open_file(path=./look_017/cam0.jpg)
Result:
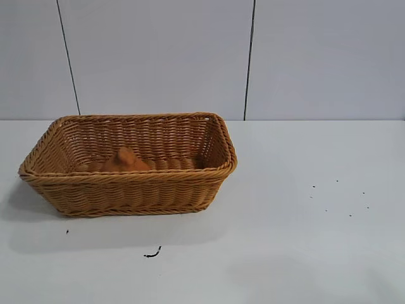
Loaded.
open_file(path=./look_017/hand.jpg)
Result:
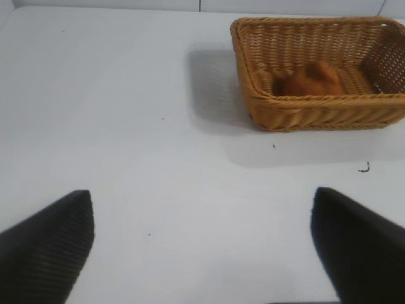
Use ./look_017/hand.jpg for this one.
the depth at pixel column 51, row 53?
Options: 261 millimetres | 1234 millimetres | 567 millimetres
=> 567 millimetres
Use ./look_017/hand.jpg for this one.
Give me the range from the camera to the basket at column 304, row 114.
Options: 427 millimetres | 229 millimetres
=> 427 millimetres
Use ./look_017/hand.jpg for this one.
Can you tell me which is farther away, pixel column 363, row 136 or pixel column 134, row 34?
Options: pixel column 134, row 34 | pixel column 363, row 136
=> pixel column 134, row 34
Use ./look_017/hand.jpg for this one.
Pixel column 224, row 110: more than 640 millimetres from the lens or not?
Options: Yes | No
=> No
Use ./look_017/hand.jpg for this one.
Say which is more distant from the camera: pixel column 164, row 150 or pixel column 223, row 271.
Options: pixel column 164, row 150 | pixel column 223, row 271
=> pixel column 164, row 150
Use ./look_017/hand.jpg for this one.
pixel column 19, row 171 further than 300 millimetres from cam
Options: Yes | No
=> Yes
